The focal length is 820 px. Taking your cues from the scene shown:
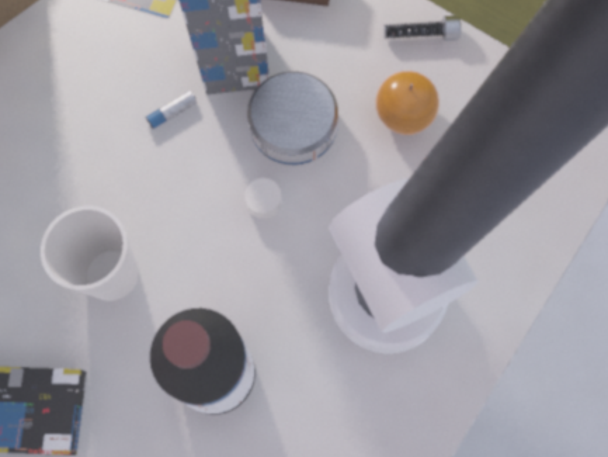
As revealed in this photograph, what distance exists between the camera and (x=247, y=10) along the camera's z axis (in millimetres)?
658

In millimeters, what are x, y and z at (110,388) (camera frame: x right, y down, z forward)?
(-167, 137, 720)

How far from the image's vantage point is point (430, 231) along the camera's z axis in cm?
49.8

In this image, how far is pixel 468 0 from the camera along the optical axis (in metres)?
1.26

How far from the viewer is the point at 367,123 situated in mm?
786

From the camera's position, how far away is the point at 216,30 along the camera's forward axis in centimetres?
68.2

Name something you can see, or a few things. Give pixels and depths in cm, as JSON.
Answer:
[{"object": "bottle", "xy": [202, 362], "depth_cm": 56.8}, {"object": "bolt", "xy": [426, 28], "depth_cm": 79.4}]

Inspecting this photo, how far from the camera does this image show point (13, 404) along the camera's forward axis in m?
0.70

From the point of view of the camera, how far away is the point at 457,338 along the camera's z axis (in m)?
0.73

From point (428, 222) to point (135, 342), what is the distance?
34.2cm

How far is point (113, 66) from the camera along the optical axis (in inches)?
31.77

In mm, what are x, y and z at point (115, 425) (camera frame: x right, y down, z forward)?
(-160, 166, 711)
